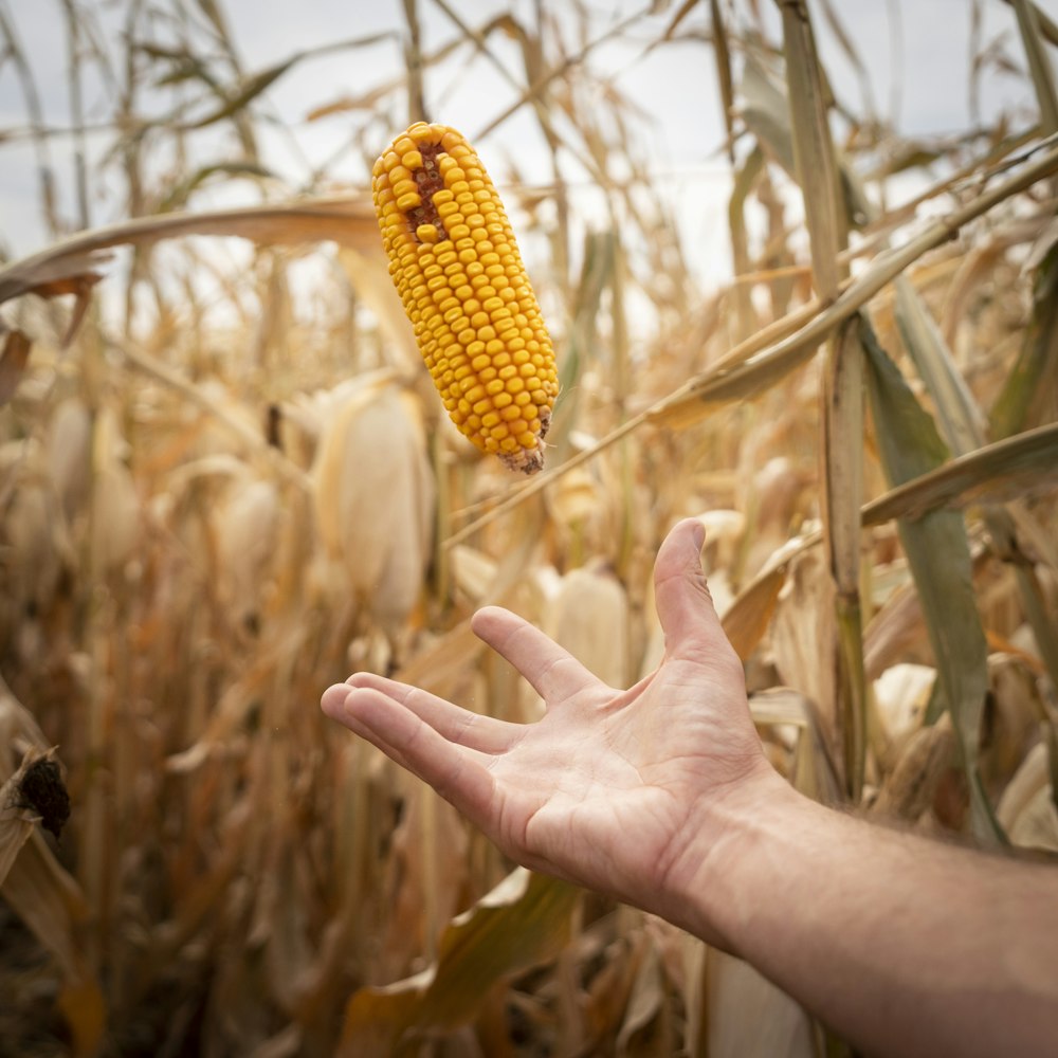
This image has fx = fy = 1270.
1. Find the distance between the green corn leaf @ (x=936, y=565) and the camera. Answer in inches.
Approx. 31.7 inches.
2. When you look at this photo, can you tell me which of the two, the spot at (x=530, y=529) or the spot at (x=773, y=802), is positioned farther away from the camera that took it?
The spot at (x=530, y=529).
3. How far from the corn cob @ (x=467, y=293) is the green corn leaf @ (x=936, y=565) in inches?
Approx. 14.8 inches.
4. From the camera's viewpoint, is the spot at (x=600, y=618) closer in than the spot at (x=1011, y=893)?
No.
